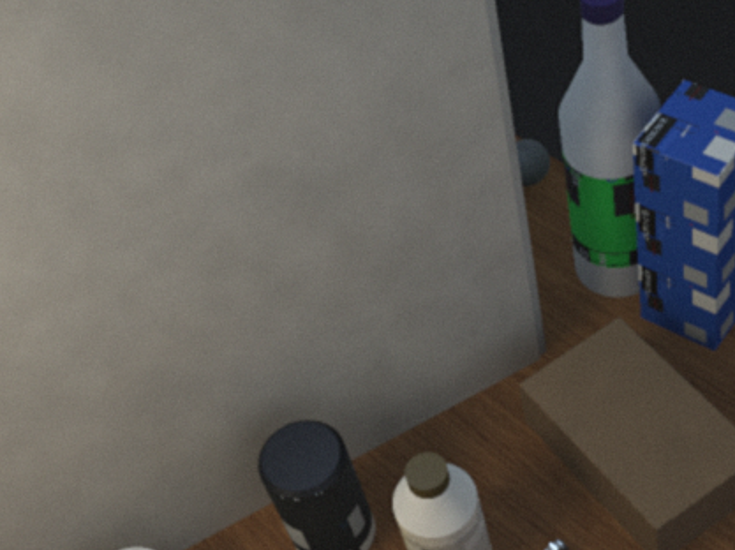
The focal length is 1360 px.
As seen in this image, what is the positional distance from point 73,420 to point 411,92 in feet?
1.048

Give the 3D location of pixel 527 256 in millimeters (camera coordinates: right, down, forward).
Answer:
(122, -14, 1043)

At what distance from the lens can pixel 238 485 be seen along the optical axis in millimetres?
1065

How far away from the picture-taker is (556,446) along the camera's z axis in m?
1.067

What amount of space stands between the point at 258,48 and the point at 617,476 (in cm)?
42.4

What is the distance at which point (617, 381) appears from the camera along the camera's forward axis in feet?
3.427

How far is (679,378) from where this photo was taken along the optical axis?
1036mm

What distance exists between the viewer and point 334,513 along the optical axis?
3.247 ft

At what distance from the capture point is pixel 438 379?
1.092 metres

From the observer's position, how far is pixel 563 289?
1180 mm

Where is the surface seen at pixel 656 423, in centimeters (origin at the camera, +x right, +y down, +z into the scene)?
(21.6, 11.1, 101.5)

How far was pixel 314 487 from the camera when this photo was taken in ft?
3.155

